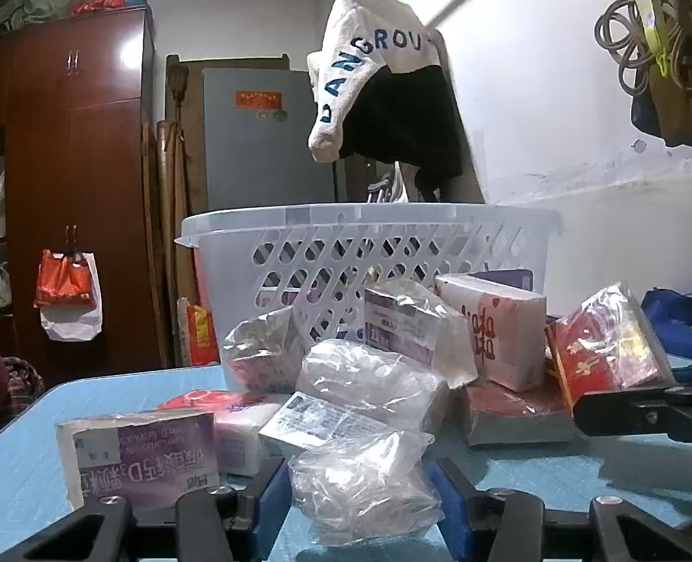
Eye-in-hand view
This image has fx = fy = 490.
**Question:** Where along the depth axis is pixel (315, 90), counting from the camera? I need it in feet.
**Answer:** 5.0 ft

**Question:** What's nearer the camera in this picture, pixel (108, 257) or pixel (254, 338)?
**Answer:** Pixel (254, 338)

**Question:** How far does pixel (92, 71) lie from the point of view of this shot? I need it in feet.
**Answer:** 7.1 ft

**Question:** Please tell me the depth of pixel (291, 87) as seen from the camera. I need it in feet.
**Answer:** 9.2 ft

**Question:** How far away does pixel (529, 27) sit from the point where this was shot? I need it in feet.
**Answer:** 3.6 ft

